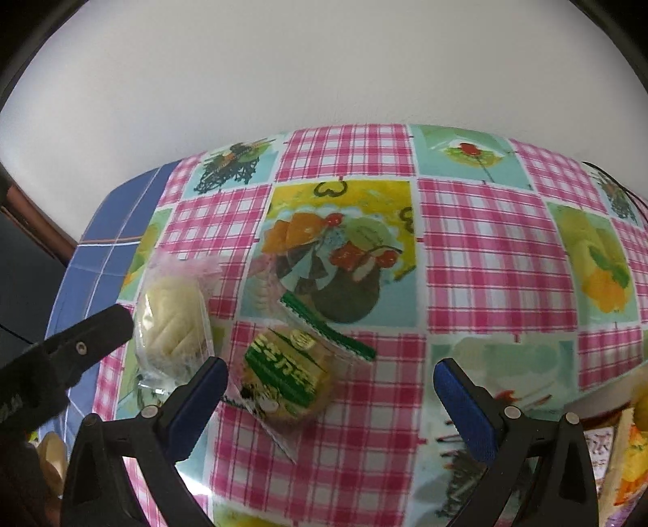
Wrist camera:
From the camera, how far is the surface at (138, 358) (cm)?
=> 12.5 centimetres
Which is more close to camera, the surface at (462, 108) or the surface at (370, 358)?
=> the surface at (370, 358)
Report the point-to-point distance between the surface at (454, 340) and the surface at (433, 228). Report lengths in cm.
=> 7.6 centimetres
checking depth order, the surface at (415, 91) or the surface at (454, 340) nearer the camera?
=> the surface at (454, 340)
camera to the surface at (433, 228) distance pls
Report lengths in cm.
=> 15.7 centimetres
